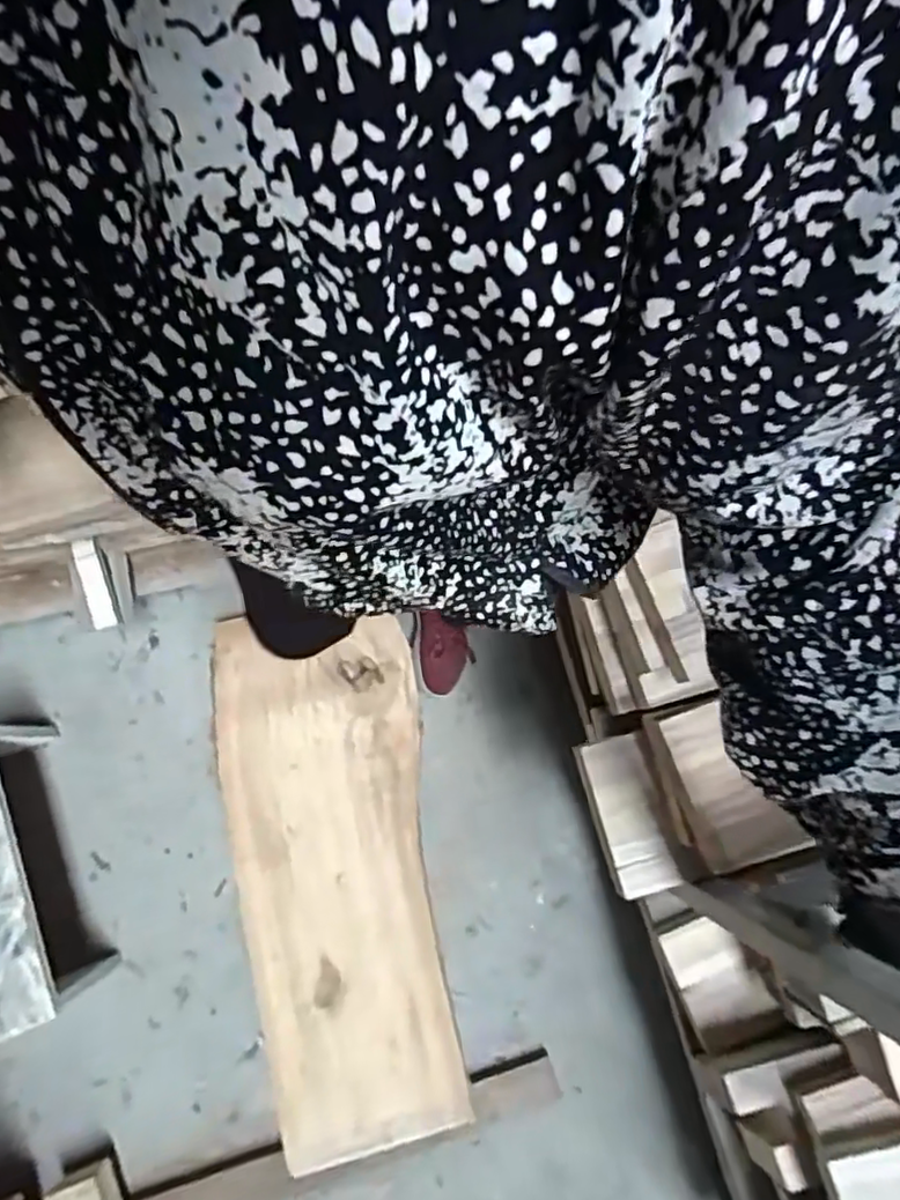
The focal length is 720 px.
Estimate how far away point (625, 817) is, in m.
0.754
